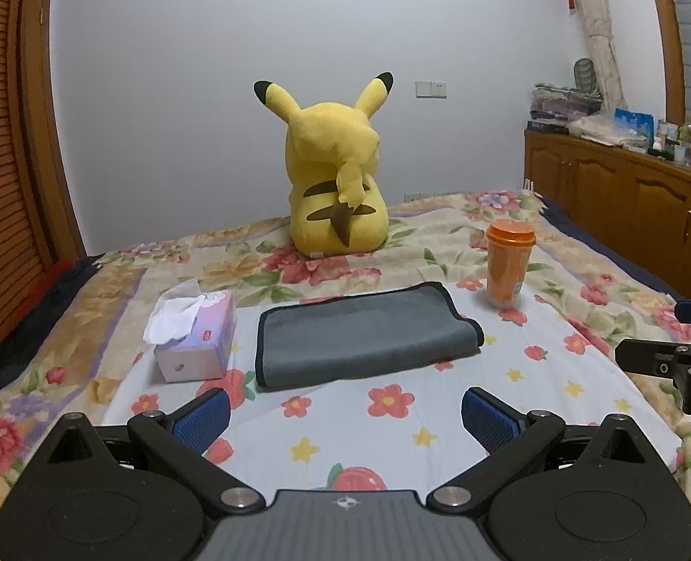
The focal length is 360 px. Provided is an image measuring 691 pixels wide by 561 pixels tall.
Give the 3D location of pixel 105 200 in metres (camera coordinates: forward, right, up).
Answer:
(1.615, -1.302, 0.459)

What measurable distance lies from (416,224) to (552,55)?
5.687 feet

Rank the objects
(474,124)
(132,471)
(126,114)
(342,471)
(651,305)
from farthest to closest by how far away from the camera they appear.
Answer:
(474,124)
(126,114)
(651,305)
(342,471)
(132,471)

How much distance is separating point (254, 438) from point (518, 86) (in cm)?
217.5

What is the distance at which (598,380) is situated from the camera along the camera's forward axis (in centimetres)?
38.4

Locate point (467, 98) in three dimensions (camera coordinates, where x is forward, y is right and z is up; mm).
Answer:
(1718, 661, 1009)

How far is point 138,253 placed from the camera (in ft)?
3.07

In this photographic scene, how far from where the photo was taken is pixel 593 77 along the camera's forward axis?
1.49 meters

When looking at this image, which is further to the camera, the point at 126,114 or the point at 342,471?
the point at 126,114

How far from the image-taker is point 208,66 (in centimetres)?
144.4

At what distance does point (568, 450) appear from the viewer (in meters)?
0.08

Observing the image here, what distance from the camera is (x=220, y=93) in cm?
152.2

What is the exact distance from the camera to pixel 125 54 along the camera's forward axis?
130.3 centimetres

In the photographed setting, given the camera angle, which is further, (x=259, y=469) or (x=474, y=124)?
(x=474, y=124)

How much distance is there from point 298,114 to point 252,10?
1205mm

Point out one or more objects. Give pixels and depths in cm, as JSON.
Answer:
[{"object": "tissue box", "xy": [195, 338], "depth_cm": 44.2}, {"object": "white flowered cloth", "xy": [394, 437], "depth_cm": 35.3}, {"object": "wooden cabinet", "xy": [636, 200], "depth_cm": 112.1}, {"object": "yellow plush toy", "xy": [336, 176], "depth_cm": 79.4}, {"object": "grey towel", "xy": [365, 338], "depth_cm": 49.2}, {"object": "orange lidded cup", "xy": [507, 263], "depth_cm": 53.0}]

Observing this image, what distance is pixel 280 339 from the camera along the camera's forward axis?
51.3 centimetres

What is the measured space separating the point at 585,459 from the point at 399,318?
48.1cm
